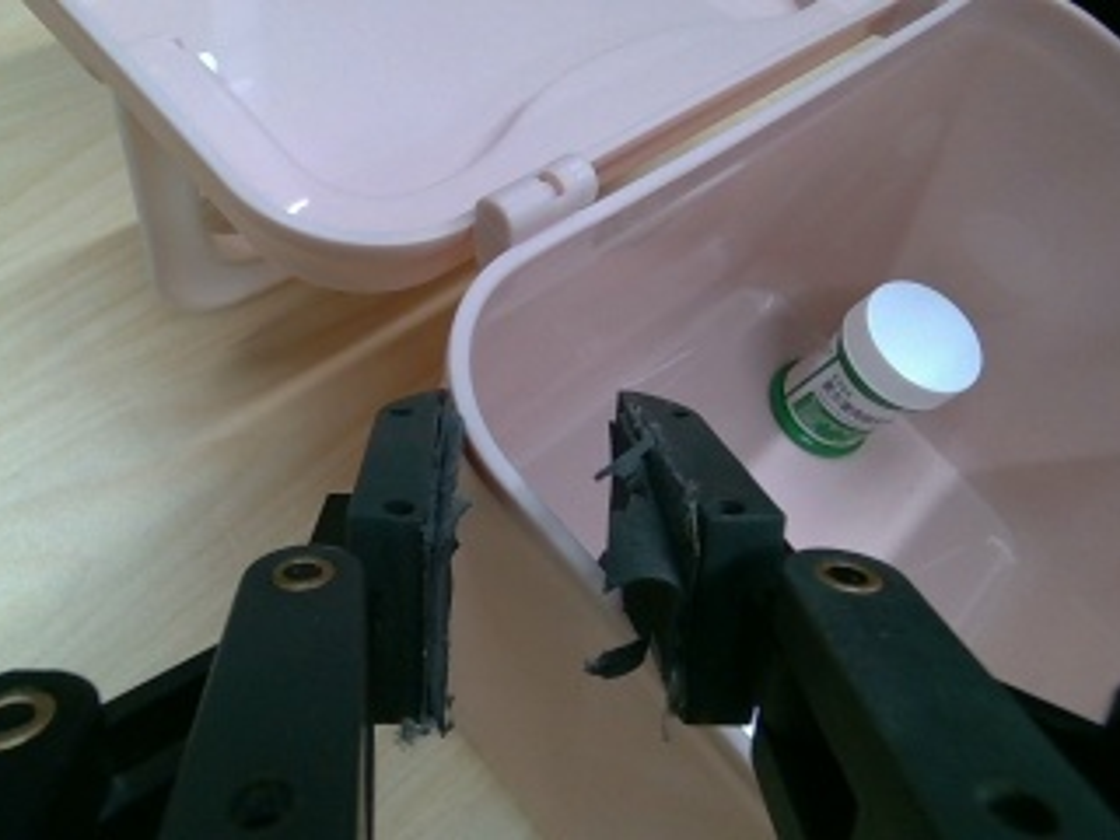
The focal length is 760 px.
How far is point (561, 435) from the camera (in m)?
0.248
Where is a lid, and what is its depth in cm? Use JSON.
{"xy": [348, 113], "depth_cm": 16.3}
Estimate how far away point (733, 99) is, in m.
0.175
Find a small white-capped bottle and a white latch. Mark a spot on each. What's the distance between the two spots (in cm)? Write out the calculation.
Small white-capped bottle: pixel (897, 362), depth: about 22.5 cm
White latch: pixel (516, 211), depth: about 9.7 cm
Difference in the image plane: about 12.2 cm
Depth difference = 22.5 - 9.7 = 12.8 cm
Distance = sqrt(difference in the image plane^2 + depth difference^2) = sqrt(12.2^2 + 12.8^2) = 17.7 cm
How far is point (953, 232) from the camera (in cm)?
24.2
